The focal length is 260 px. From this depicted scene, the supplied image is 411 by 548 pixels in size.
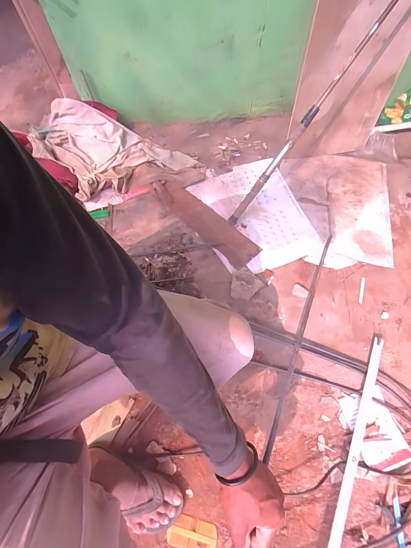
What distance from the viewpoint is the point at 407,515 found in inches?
20.91

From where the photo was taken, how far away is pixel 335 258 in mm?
775

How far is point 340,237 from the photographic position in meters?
0.80

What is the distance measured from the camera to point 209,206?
875 millimetres

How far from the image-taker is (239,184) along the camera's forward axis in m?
0.90

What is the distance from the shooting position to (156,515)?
0.52 m

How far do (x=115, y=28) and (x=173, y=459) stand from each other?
1.11 metres

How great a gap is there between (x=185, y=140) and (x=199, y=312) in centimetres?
72.2

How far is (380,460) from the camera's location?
0.58 metres

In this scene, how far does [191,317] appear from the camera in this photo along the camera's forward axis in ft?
1.42

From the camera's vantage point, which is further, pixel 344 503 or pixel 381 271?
pixel 381 271

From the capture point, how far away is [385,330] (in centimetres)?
70.1

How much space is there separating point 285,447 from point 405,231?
728 mm

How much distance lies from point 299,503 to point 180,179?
3.083 ft

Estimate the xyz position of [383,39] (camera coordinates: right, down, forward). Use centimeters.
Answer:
(45.3, -59.4, 68.4)

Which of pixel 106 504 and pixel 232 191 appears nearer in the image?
pixel 106 504

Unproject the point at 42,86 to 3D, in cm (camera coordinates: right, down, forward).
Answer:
(-63.8, -73.3, 104.3)

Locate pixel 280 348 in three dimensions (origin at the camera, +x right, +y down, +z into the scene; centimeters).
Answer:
(19.6, 19.5, 67.4)

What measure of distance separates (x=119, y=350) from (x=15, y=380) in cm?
9.9

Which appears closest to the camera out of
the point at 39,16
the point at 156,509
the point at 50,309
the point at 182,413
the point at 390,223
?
the point at 50,309

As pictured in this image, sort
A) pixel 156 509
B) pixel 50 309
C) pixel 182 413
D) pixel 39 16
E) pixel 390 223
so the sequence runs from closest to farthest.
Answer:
pixel 50 309, pixel 182 413, pixel 156 509, pixel 39 16, pixel 390 223

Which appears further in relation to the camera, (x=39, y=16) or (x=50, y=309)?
(x=39, y=16)

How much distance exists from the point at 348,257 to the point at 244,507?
0.69m
